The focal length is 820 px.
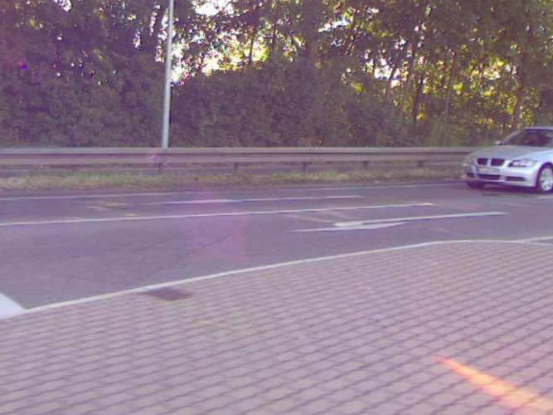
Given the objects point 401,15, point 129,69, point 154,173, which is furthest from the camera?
point 401,15

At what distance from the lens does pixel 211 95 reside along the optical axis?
21.8 m

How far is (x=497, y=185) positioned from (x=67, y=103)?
31.4ft

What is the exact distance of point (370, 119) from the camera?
25.9 metres

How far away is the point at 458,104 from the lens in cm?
3232

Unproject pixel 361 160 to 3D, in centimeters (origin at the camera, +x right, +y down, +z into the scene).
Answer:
(195, -110, 2048)

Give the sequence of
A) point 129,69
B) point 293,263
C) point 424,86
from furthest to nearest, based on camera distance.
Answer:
point 424,86
point 129,69
point 293,263

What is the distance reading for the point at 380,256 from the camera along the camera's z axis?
808 centimetres

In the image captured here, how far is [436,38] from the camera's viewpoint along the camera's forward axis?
2405cm

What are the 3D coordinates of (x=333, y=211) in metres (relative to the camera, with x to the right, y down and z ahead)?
(0.78, 0.04, 12.55)

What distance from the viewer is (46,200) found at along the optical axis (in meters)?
12.1

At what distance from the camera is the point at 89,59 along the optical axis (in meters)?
19.0

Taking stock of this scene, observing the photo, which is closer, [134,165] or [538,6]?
[134,165]

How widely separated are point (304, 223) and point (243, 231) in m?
1.10

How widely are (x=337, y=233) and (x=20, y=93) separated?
34.9 feet

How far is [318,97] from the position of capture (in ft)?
81.0

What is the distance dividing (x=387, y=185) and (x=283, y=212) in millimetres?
5760

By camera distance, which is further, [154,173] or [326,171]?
[326,171]

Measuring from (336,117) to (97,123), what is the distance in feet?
29.2

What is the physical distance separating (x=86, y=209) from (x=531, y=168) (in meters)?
11.2

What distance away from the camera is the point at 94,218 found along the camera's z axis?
1038 cm

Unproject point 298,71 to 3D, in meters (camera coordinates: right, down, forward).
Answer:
(0.60, -3.61, 23.05)
